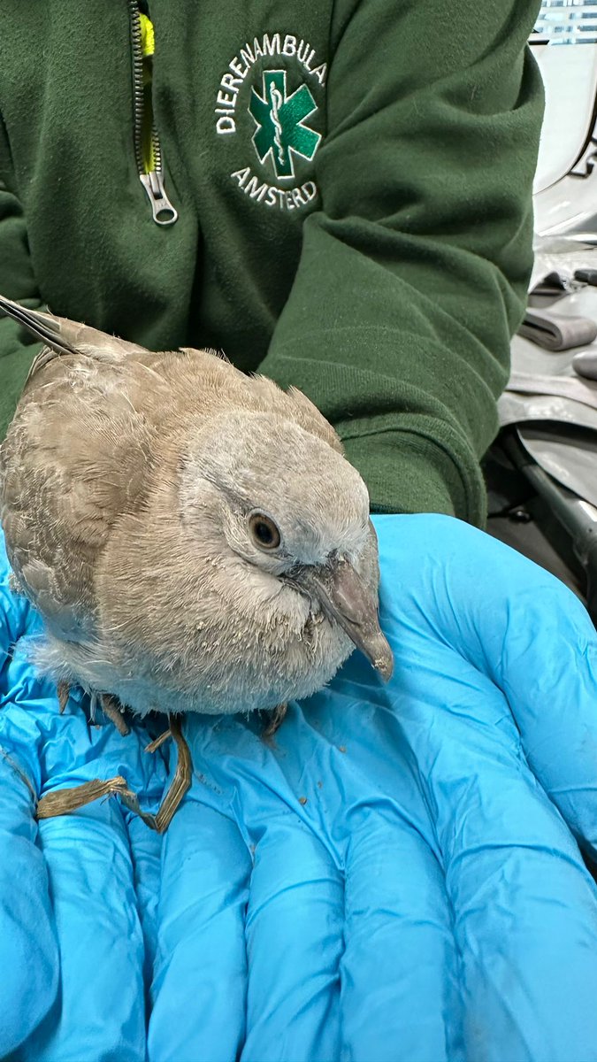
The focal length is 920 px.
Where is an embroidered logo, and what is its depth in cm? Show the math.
Pixel: (274, 118)
Edge pixels: (272, 33), (280, 209)
Size in pixels = √((280 − 272)² + (209 − 33)²) = 176 px
Actual size ≈ 6.7 cm
Distance = focal length × actual size ÷ size in pixels = 920 × 6.7 ÷ 176 = 35.0 cm
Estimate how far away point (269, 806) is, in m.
0.254
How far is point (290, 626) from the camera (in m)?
0.232
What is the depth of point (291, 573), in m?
0.231
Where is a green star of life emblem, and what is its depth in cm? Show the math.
Pixel: (283, 123)
Edge pixels: (274, 70), (290, 176)
Size in pixels = √((290 − 274)² + (176 − 70)²) = 107 px
Actual size ≈ 4.1 cm
Distance = focal length × actual size ÷ size in pixels = 920 × 4.1 ÷ 107 = 35.3 cm
